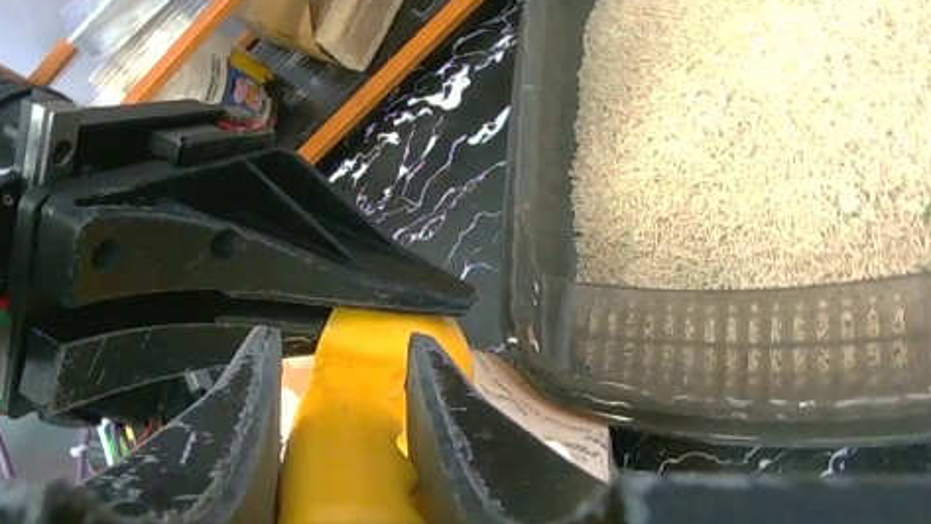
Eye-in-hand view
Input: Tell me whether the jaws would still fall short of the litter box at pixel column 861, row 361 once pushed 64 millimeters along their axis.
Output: yes
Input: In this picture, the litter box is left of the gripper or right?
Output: right
